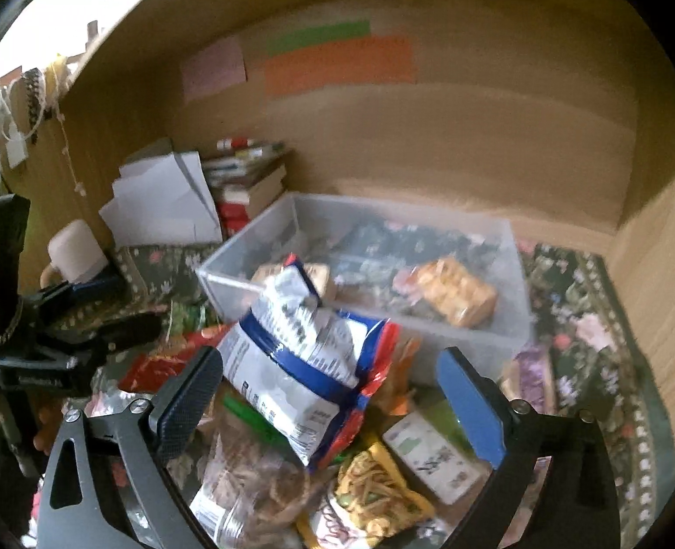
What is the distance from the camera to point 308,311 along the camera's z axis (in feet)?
0.426

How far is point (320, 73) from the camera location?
10.92 inches

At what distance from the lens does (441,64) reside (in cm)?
22.3

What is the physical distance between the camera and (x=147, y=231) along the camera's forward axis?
1.148ft

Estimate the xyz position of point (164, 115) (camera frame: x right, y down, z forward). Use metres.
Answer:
(-0.332, -0.311, 0.381)

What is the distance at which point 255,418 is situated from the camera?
0.134m

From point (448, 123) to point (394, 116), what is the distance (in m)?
0.066

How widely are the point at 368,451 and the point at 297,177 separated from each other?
37.2 centimetres

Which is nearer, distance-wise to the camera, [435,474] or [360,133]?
[435,474]

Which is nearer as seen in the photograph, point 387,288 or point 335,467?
point 335,467

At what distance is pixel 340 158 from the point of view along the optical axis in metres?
0.350

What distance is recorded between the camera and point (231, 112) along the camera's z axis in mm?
350

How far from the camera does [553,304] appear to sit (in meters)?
0.227

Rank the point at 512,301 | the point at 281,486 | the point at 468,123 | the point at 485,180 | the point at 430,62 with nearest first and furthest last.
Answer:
1. the point at 281,486
2. the point at 512,301
3. the point at 430,62
4. the point at 468,123
5. the point at 485,180

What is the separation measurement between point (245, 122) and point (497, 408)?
44.4 cm

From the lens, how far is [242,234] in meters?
0.255

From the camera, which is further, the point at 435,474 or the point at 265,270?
the point at 265,270

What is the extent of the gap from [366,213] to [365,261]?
5.6 centimetres

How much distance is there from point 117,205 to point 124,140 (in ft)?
0.409

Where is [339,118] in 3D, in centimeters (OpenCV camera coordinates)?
(0.4, -20.3, 31.3)

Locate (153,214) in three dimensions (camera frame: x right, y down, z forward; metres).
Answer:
(-0.278, -0.092, 0.335)

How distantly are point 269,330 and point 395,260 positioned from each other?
0.222 metres

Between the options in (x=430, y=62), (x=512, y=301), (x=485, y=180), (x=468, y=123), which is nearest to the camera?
(x=512, y=301)
